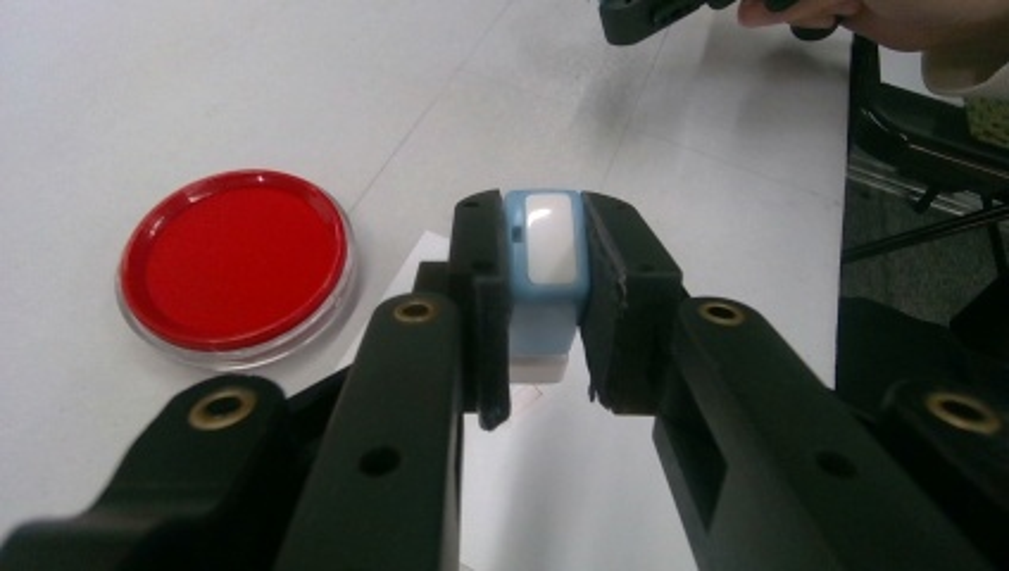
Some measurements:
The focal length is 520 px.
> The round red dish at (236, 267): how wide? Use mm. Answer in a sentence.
From the image, the width of the round red dish at (236, 267) is estimated at 76 millimeters.
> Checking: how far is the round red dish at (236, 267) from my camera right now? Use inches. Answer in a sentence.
Seen from the camera, the round red dish at (236, 267) lies at a depth of 7.2 inches.
